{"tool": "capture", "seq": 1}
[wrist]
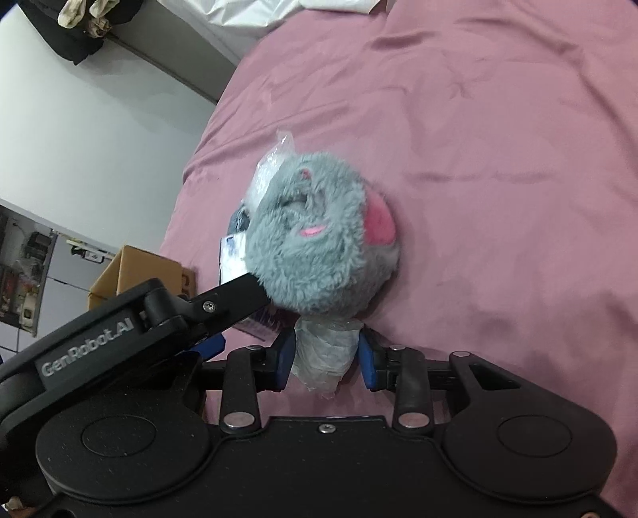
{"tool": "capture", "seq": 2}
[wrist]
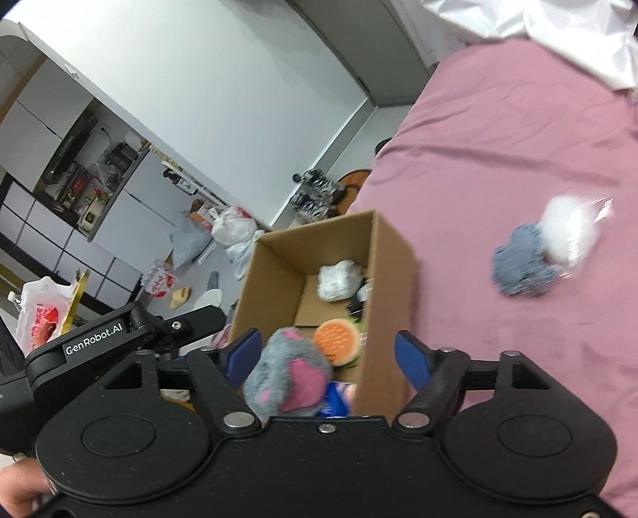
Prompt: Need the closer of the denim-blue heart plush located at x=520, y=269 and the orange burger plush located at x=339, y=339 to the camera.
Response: The denim-blue heart plush

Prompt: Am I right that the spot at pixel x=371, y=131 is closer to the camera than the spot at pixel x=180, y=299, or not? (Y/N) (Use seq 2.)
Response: Y

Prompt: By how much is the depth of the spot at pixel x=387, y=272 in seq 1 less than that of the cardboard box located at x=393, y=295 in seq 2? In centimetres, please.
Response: 10 centimetres

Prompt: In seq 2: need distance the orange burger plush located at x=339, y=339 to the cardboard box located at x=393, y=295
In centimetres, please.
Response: 8 centimetres

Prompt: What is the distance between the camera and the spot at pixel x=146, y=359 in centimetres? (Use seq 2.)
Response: 8 centimetres

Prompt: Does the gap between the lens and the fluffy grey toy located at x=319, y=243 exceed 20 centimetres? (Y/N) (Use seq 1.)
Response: N

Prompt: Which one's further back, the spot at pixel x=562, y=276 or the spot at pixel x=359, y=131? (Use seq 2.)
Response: The spot at pixel x=359, y=131

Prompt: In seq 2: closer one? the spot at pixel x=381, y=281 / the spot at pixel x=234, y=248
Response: The spot at pixel x=381, y=281

